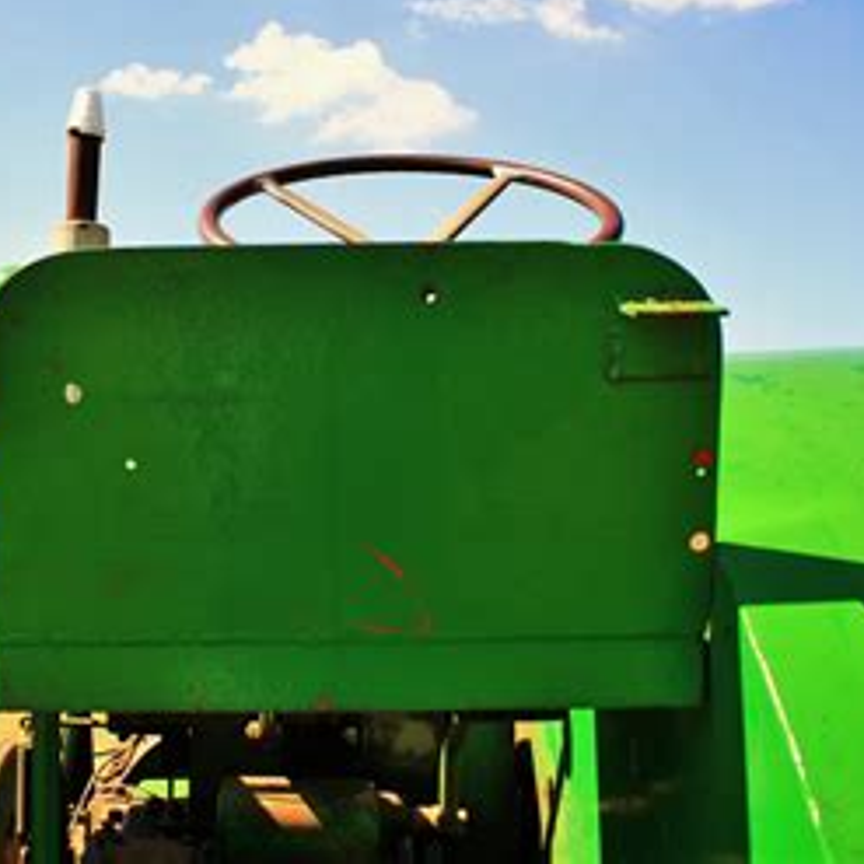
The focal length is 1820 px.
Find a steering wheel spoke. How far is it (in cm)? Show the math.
Pixel: (313, 211)
Edge pixels: (260, 180), (365, 239)
Apparent size = sqrt((365 - 260)^2 + (239 - 180)^2) = 120 px
Physical size ≈ 12.8 cm
Depth = focal length * physical size / apparent size = 1820 * 12.8 / 120 = 194.1 cm
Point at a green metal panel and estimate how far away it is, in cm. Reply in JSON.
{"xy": [348, 477], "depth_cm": 141.8}
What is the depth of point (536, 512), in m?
1.419
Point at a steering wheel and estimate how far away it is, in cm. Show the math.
Pixel: (404, 162)
Edge pixels: (204, 204), (613, 201)
Apparent size = sqrt((613 - 204)^2 + (204 - 201)^2) = 409 px
Physical size ≈ 43.3 cm
Depth = focal length * physical size / apparent size = 1820 * 43.3 / 409 = 192.7 cm
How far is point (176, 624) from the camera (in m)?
1.442
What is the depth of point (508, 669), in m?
1.438
